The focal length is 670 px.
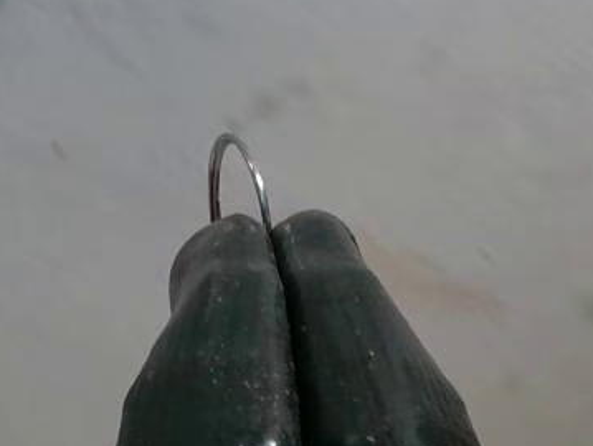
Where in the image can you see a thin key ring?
(238, 175)

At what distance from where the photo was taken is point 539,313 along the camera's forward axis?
434 millimetres

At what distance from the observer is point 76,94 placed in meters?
0.35

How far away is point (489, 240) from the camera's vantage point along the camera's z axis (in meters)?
0.42

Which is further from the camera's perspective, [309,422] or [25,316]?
[25,316]

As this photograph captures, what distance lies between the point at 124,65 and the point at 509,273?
259mm

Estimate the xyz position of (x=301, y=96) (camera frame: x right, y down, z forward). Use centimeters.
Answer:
(0.2, -7.0, 37.4)

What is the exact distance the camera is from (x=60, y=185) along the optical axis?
0.36 metres

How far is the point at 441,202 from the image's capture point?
0.41 meters

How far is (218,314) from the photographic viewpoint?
6.7cm

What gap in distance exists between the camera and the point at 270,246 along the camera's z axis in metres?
0.09

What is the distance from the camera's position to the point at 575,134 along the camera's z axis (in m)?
0.41

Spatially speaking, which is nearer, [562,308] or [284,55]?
[284,55]

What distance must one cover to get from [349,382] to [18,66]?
33.3 centimetres

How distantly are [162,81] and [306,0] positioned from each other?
3.49 inches

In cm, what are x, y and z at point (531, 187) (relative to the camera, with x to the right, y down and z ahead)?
(13.6, -2.1, 41.2)

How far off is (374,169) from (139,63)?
145mm

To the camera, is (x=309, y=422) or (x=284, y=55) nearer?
(x=309, y=422)
